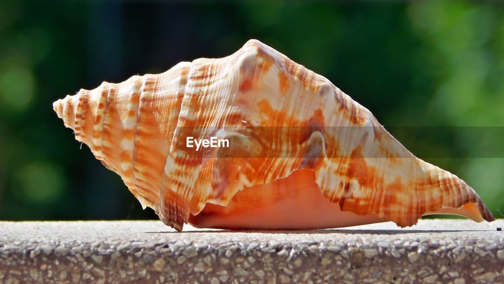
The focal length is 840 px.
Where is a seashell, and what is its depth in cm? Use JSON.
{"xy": [265, 149], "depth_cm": 25.0}
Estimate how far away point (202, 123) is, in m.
0.26
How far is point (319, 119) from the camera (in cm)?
25.3
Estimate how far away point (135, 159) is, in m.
0.26
